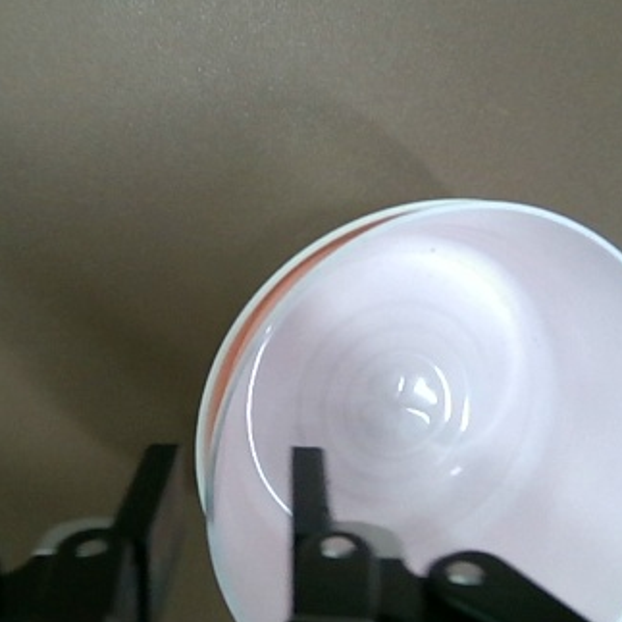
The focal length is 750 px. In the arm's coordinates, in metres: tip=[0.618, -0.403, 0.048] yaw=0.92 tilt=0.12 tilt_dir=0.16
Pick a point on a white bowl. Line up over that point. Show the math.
White bowl: pixel (222, 403)
Going straight down, the gripper lands at: (232, 439)
Gap right in the picture ≈ -0.002 m
Gap up in the picture ≈ 0.007 m
Picture right, in the arm's axes = (cos(yaw), sin(yaw)) = (cos(0.92), sin(0.92)) = (0.606, 0.796)
Picture up, in the arm's axes = (-sin(yaw), cos(yaw)) = (-0.796, 0.606)
Move = gap right × picture right + gap up × picture up = -0.002 × (0.606, 0.796) + 0.007 × (-0.796, 0.606) = (-0.007, 0.003) m
New position = tip + move = (0.618, -0.403) + (-0.007, 0.003) = (0.611, -0.400) m
Distance to move = √((-0.007)² + 0.003²) = 0.008 m
Lined up to begin with (within 0.02 m)? 0.008 < 0.02, so yes
